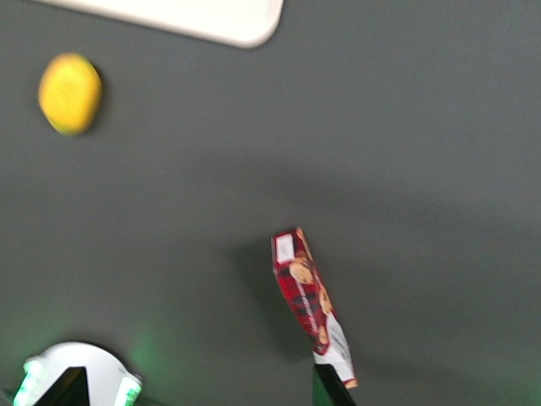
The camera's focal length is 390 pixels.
tool tip to the red cookie box at pixel (311, 304)	0.30 m
